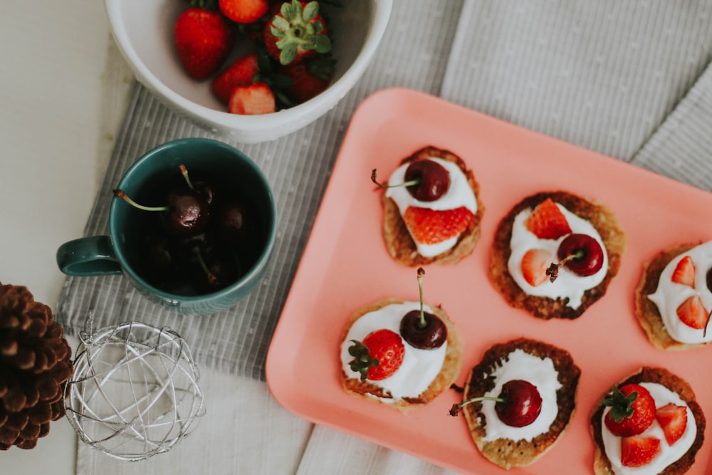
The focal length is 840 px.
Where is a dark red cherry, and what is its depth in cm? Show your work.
Pixel: (581, 254)
Edges: (561, 243), (601, 266)
Size in the image = √((601 - 561)² + (266 - 243)²) = 46 px
Physical size ≈ 2.5 cm
Depth = focal length × physical size / size in the image = 840 × 2.5 / 46 = 45.7 cm
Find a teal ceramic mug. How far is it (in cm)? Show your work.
Pixel: (191, 249)
Edges: (63, 270), (273, 196)
Size in the image = √((273 - 63)² + (270 - 196)²) = 223 px
Physical size ≈ 10.5 cm
Depth = focal length × physical size / size in the image = 840 × 10.5 / 223 = 39.6 cm
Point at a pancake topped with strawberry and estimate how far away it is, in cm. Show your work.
Pixel: (399, 352)
Edges: (341, 361), (461, 342)
Size in the image = √((461 - 341)² + (361 - 342)²) = 121 px
Physical size ≈ 6.5 cm
Depth = focal length × physical size / size in the image = 840 × 6.5 / 121 = 45.1 cm
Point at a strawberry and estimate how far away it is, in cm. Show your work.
Pixel: (201, 41)
Edges: (201, 8), (203, 78)
Size in the image = √((203 - 201)² + (78 - 8)²) = 70 px
Physical size ≈ 3.4 cm
Depth = focal length × physical size / size in the image = 840 × 3.4 / 70 = 40.8 cm
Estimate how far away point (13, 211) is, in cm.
45.3
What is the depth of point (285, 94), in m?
0.41
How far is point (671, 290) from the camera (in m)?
0.46
